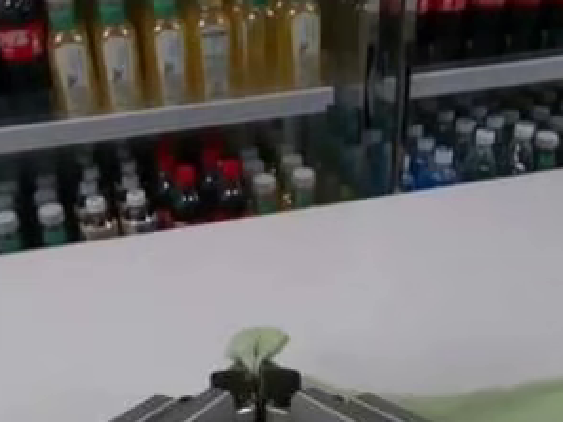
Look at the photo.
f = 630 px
Is pixel x=147, y=82 farther from the camera than pixel x=451, y=52, or is it the other way around?
Options: pixel x=147, y=82 | pixel x=451, y=52
-> pixel x=451, y=52
Distance of pixel x=369, y=384 from camera < 56 cm?
Options: No | Yes
-> Yes
Between pixel x=105, y=57 and pixel x=135, y=238, which is at greater depth?
Options: pixel x=135, y=238 | pixel x=105, y=57
-> pixel x=105, y=57
Pixel x=349, y=306 — depth?
Options: 39.7 cm | 63.9 cm
-> 39.7 cm
At what distance from the camera does pixel x=244, y=249 appear?
Options: 76.8 cm | 45.4 cm | 129.9 cm
-> 45.4 cm
